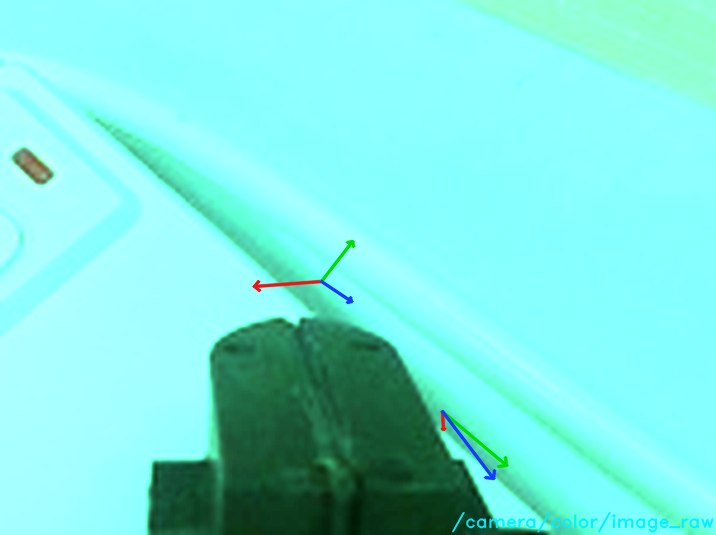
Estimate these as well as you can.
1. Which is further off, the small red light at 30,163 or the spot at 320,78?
the spot at 320,78
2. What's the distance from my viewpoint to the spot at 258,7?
about 18.0cm
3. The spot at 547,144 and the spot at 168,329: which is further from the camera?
the spot at 547,144
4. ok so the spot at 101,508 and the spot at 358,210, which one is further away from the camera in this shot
the spot at 358,210
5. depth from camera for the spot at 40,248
about 12.4cm
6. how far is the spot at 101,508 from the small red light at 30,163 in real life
about 4.7cm
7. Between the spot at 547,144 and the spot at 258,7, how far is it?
about 5.4cm
